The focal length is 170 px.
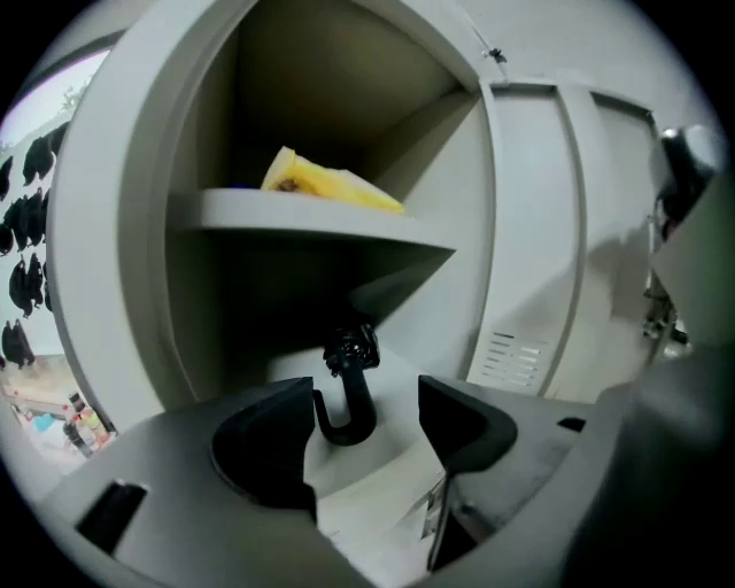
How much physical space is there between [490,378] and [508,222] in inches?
7.52

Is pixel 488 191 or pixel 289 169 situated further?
pixel 488 191

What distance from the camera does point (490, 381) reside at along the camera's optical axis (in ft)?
0.596

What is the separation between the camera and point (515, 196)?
142 millimetres

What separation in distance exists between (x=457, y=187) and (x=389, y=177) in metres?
0.148

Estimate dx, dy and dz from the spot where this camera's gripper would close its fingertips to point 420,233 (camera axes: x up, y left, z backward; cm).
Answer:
(11.6, -4.9, -6.0)

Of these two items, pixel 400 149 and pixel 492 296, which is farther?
pixel 400 149

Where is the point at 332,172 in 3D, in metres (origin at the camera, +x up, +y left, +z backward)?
(0.106, 0.029, -0.132)

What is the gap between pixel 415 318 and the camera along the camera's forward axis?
0.945 ft

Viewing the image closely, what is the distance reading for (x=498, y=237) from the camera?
0.160m

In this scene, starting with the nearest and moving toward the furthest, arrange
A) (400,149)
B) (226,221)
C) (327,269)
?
(226,221) < (400,149) < (327,269)

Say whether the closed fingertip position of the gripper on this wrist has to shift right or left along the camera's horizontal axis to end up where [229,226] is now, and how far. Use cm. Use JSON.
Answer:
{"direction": "left", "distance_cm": 8.6}

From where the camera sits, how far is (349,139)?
1.007ft

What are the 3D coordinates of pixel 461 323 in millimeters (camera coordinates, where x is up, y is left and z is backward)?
(-40, -130, -218)

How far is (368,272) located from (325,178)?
10.72 inches

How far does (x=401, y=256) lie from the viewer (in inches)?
11.76

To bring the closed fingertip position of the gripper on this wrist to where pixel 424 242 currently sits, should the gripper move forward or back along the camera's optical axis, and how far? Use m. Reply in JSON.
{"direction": "forward", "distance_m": 0.065}

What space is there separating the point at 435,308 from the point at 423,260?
77mm

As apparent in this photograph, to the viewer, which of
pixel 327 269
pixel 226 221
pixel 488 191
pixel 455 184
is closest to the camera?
pixel 226 221

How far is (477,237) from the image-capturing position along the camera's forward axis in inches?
7.23

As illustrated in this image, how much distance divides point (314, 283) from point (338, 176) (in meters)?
0.360

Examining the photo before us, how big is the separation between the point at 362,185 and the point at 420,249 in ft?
0.477

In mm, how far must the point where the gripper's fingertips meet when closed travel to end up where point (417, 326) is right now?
192

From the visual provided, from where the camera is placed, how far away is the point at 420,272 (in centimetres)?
26.8

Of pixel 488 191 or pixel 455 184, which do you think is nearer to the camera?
pixel 488 191

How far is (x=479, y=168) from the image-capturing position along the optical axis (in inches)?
6.26

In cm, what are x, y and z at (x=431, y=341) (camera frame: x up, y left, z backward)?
(-7.6, -10.5, -26.3)
